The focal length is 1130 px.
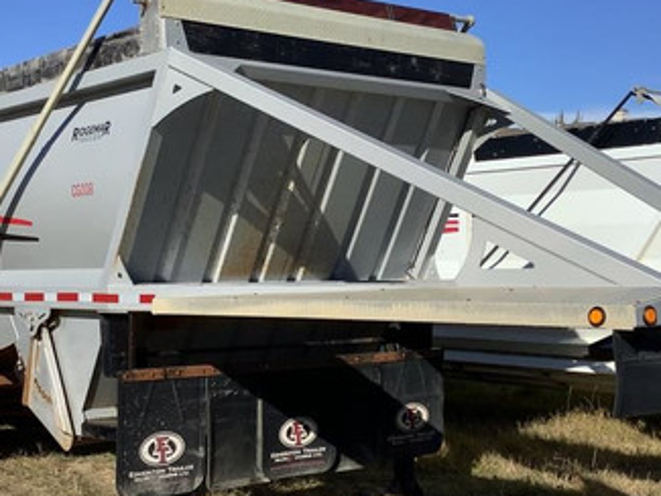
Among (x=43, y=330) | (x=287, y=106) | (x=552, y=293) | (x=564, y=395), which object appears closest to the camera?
(x=552, y=293)

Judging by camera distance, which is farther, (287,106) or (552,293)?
(287,106)

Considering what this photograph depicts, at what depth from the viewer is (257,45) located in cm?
553

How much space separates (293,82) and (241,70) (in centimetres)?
33

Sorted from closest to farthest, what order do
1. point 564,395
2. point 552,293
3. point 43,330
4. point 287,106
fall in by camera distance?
point 552,293 → point 287,106 → point 43,330 → point 564,395

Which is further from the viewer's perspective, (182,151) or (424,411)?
(424,411)

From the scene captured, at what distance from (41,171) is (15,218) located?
42 centimetres

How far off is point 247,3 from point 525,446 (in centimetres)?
396

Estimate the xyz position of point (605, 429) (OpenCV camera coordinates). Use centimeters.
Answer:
(207, 137, 851)

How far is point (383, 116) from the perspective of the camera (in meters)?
6.17

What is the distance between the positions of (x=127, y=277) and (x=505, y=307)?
2329mm

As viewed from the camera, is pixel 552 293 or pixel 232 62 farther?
pixel 232 62

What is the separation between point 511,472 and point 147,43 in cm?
370

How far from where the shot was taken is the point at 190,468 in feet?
17.9

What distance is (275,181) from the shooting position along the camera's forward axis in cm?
580

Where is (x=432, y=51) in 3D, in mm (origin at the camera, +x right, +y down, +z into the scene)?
(554, -1069, 6195)

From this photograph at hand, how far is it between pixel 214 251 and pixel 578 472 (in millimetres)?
2961

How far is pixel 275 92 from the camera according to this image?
5.25 meters

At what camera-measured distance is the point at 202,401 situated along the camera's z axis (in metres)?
5.51

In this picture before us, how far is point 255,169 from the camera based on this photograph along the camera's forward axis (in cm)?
568

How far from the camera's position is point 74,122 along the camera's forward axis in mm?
5818

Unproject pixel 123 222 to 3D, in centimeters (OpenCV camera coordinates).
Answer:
(-99, -12, 540)

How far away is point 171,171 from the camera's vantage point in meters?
5.46
